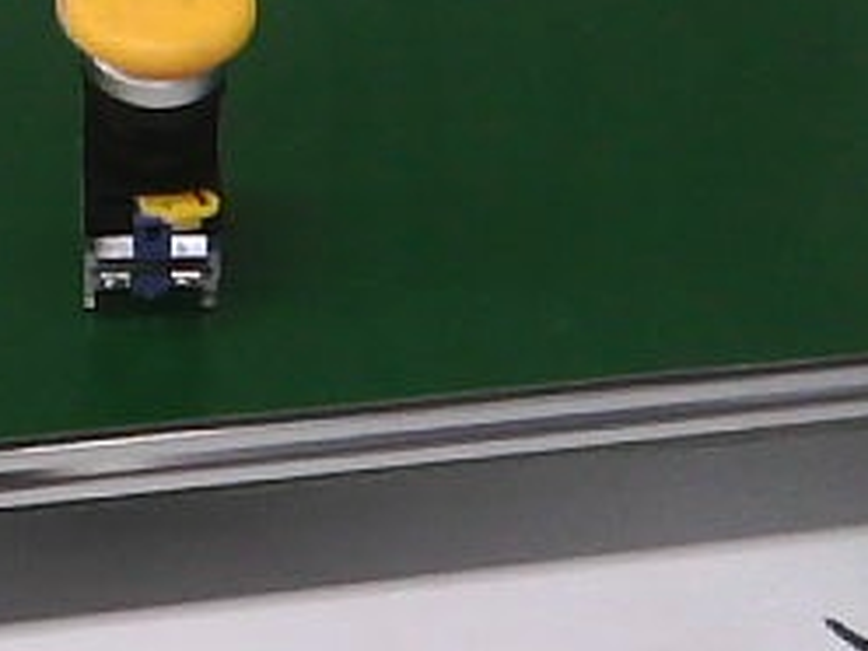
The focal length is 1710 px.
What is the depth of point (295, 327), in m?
0.378
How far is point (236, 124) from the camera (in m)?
0.414
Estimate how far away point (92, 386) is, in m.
0.364
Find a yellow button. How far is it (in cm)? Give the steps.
Pixel: (155, 1)
Endpoints: (57, 5), (253, 5)
Apparent size = 253 - 57 = 196 px
Real size ≈ 3.7 cm
Depth = focal length · real size / apparent size = 1710 · 3.7 / 196 = 32.3 cm
